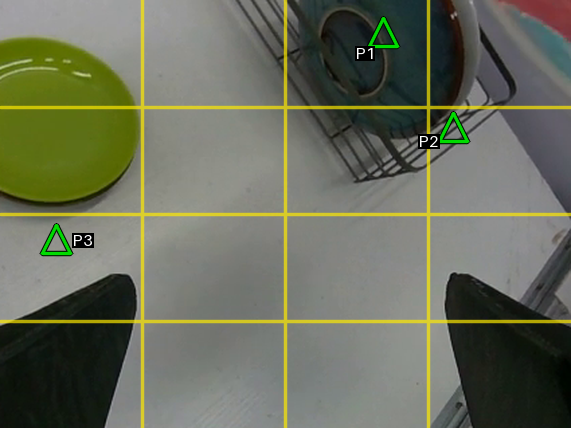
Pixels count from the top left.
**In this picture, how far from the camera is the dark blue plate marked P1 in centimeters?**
48.8 centimetres

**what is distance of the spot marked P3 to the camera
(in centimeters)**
45.3 centimetres

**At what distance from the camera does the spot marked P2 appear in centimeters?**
74.5 centimetres

